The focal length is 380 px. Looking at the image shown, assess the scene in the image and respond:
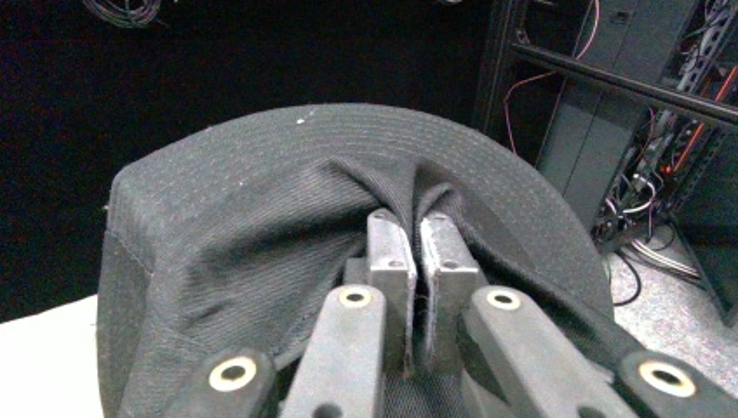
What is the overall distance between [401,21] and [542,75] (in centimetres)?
47.6

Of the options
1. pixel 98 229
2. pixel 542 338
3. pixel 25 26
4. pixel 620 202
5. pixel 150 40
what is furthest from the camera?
pixel 620 202

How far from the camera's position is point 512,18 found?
1149 mm

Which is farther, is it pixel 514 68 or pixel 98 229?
pixel 514 68

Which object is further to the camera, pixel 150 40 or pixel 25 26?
pixel 150 40

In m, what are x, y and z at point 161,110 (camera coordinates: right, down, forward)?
(-0.515, -0.248, 0.935)

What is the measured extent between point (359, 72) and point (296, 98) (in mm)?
208

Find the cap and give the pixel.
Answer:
(261, 216)

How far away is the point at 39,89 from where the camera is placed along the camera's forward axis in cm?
79.1

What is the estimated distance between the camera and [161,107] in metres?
0.931

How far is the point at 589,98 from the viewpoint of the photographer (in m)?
1.107

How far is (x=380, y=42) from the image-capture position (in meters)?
1.123

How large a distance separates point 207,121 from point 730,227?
1.636m

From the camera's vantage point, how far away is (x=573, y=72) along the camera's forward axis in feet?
3.521

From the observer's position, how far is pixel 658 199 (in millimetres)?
1453

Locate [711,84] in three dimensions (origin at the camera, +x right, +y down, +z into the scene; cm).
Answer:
(121.5, -44.5, 132.8)

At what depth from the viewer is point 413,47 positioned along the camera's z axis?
3.877ft

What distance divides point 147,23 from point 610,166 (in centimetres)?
127.9
